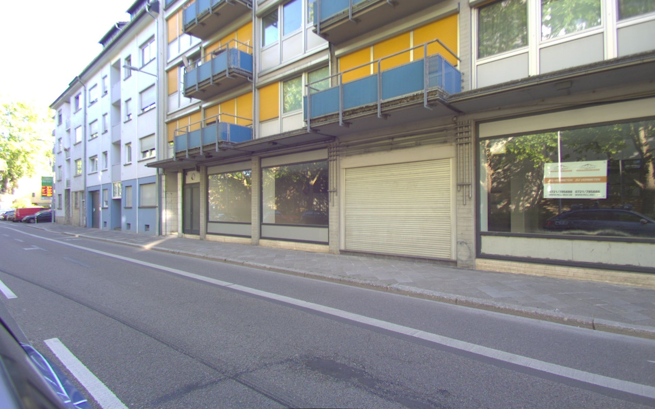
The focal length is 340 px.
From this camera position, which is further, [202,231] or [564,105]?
[202,231]

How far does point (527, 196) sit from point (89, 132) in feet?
105

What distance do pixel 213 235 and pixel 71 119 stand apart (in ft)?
88.4

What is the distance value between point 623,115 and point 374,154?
17.4 ft

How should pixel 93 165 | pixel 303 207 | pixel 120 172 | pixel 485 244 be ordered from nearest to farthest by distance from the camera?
pixel 485 244, pixel 303 207, pixel 120 172, pixel 93 165

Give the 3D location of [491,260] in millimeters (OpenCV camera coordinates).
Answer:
(3760, 1244, 7586)

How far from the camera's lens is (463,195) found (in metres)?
7.93

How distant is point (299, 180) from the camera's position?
2036 cm

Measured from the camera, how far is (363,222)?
390 inches

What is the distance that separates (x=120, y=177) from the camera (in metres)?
23.1

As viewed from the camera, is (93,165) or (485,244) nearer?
(485,244)

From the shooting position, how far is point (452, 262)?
8146mm

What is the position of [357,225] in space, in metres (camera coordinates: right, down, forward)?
(1.03, 0.63, 10.06)

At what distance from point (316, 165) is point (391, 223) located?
13.6 ft

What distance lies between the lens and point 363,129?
31.5 ft

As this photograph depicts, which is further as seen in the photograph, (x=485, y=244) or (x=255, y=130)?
(x=255, y=130)

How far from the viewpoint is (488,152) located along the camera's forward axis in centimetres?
825

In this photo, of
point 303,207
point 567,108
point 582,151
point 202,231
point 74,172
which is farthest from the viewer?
point 74,172

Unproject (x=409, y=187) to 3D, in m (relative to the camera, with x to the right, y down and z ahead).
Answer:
(2.30, -0.41, 8.94)

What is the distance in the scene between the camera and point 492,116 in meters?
7.63

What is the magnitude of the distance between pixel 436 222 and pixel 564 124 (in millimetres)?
3272

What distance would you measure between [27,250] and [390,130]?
1495cm

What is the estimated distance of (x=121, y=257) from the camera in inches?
462
